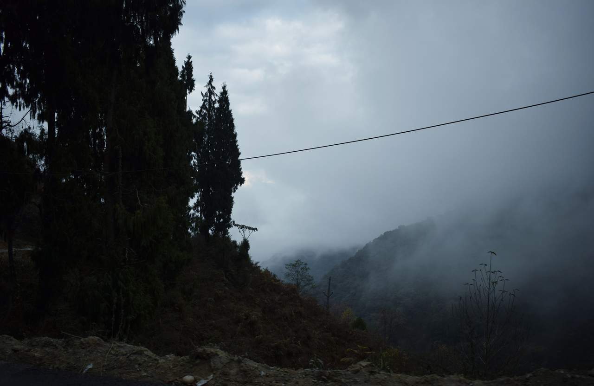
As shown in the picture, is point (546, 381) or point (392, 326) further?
point (392, 326)

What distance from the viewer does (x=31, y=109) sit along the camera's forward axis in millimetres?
10414

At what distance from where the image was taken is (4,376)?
164 inches

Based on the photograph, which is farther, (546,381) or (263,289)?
(263,289)

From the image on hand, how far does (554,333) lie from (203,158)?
58.5m

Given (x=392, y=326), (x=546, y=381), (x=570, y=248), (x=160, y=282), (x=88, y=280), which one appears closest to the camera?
(x=546, y=381)

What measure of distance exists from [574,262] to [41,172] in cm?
9529

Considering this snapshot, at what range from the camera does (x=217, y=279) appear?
73.7ft

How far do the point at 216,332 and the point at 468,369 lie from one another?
12064 millimetres

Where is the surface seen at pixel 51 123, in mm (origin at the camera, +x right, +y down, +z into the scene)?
(-7457, -2119, 10570)

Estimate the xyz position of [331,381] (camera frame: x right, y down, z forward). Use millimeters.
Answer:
(372, 2054, 3803)

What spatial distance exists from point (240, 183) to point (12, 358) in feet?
71.0

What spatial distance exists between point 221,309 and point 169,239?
31.0 feet

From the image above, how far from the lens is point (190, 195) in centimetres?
1669

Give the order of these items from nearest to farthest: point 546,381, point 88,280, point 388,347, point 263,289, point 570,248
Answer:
point 546,381
point 88,280
point 388,347
point 263,289
point 570,248

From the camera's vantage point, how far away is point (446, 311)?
6712 cm

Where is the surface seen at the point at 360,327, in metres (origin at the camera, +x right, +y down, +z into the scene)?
(5.28, 11.11, 28.80)

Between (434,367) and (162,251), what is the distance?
806cm

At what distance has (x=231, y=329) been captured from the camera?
1691 centimetres

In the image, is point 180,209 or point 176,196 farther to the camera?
point 180,209

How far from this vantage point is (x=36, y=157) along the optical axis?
34.8 feet

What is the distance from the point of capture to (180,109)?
54.9ft

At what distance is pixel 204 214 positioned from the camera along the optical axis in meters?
25.2
